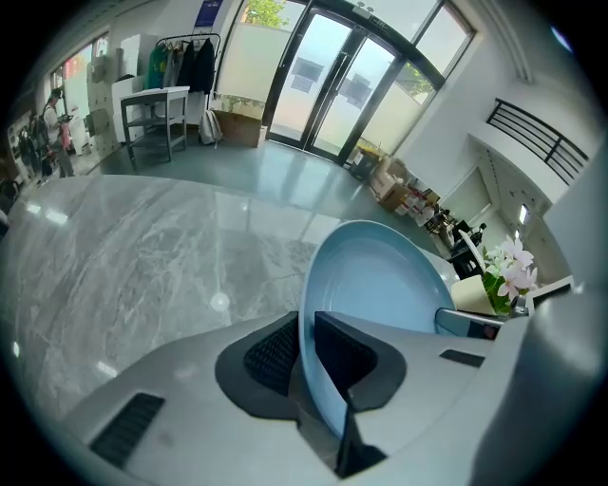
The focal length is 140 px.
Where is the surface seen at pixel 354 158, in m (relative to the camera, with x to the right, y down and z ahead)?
(0.916, -1.612, 2.414)

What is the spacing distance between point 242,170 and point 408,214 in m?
3.09

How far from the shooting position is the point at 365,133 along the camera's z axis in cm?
211.0

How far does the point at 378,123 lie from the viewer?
1.95 meters

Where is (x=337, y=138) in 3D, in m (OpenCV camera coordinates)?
(0.553, -1.859, 2.180)

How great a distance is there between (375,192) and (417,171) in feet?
4.15

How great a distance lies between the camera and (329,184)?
6.301ft

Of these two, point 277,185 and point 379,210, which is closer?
point 277,185

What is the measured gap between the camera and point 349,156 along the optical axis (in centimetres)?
242.8

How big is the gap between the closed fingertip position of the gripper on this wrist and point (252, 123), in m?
2.29

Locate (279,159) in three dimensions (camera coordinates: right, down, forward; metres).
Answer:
(-0.370, -1.157, 1.818)

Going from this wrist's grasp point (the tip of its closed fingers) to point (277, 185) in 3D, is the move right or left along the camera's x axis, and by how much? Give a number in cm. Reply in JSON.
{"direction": "left", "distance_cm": 31.5}

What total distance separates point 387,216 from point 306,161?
1.55 m

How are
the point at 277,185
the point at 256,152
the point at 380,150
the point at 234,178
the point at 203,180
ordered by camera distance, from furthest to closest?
the point at 380,150 > the point at 256,152 > the point at 277,185 > the point at 234,178 > the point at 203,180

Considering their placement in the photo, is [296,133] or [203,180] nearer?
[203,180]

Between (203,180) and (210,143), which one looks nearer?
(203,180)

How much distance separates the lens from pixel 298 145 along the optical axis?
2.24 m

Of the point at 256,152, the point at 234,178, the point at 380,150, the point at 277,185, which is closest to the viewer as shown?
the point at 234,178

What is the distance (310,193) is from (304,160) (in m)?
0.86

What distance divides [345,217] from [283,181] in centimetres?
81.7

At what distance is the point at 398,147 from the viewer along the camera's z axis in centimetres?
226.0

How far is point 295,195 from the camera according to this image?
58.61 inches

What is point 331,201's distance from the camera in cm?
168.1

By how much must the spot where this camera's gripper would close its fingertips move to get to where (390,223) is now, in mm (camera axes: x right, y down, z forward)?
(1301, -354, 1920)

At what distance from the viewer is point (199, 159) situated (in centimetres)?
125.0

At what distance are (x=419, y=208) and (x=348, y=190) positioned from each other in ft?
5.48
